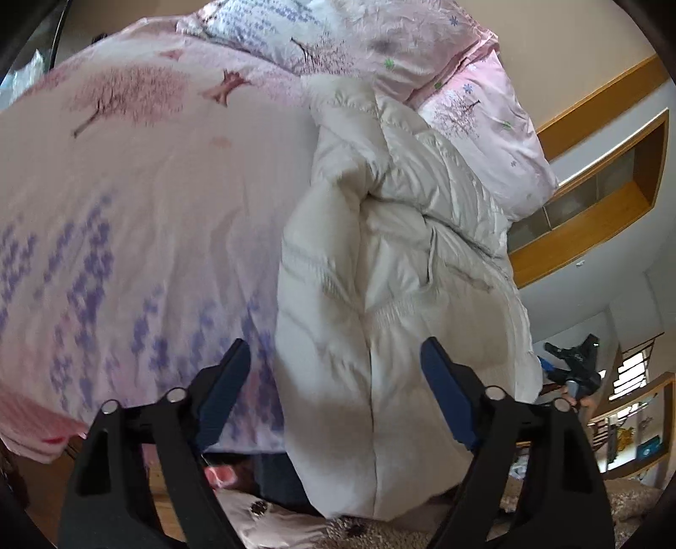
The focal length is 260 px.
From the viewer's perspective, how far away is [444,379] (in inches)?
3.41

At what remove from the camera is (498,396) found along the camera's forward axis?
67 mm

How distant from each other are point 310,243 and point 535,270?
208.4cm

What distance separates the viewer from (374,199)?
21.1cm

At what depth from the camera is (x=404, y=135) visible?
24.7 cm

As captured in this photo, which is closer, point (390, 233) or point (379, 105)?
point (390, 233)

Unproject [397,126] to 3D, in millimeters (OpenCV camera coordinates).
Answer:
(68, -168, 251)

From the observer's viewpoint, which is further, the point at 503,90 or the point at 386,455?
the point at 503,90

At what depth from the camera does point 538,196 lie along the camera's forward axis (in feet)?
1.95

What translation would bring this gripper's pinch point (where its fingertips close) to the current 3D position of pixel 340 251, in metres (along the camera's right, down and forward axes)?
(0.002, -0.049, 0.012)

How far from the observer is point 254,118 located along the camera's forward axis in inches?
8.67

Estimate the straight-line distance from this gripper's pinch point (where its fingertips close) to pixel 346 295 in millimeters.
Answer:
25

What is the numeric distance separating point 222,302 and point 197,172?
0.10 metres

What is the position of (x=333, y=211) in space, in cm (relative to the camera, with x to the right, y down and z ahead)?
(-0.2, -3.8, 15.1)

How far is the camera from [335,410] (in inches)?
4.24

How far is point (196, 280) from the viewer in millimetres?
126

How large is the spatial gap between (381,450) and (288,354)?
2.67 inches

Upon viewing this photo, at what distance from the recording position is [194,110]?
171mm

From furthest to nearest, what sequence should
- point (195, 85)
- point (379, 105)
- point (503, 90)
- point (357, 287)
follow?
point (503, 90), point (379, 105), point (195, 85), point (357, 287)

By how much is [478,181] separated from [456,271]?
0.23 metres

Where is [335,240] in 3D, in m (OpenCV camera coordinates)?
(-0.001, -0.020, 0.143)

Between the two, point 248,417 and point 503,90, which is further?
point 503,90

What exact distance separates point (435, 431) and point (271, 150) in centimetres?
25.4

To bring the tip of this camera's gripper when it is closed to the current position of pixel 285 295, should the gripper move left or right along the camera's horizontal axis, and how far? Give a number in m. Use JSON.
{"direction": "left", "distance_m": 0.025}

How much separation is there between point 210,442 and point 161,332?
0.06 m

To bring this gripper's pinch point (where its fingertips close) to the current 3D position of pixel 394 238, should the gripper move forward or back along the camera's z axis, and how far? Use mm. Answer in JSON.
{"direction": "forward", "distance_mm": 57}

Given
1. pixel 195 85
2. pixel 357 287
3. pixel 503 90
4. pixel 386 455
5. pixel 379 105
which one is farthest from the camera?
pixel 503 90
